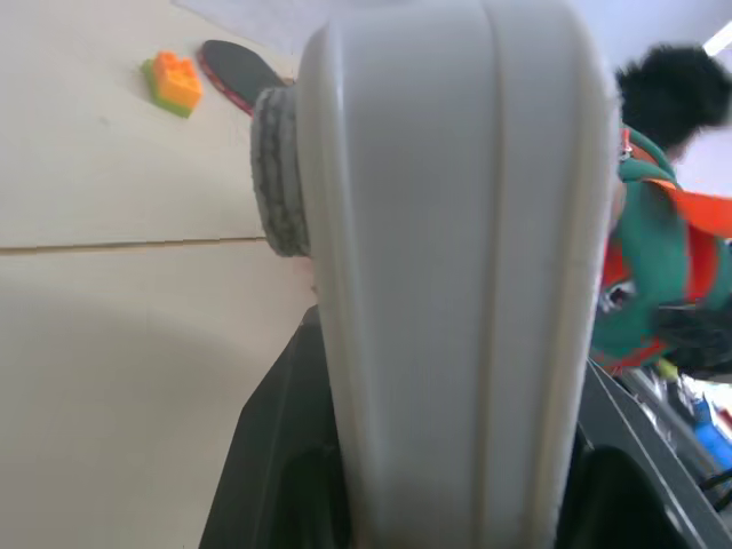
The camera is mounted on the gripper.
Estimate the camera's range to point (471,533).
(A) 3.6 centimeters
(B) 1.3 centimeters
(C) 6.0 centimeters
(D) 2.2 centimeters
C
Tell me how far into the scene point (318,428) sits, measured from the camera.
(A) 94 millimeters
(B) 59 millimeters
B
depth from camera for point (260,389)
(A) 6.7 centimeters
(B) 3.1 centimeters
A
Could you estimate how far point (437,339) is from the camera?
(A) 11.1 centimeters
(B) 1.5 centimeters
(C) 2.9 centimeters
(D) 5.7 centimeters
D
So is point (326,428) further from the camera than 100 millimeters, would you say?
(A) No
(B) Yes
A
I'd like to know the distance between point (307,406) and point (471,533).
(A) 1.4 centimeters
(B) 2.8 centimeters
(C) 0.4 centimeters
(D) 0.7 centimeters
B
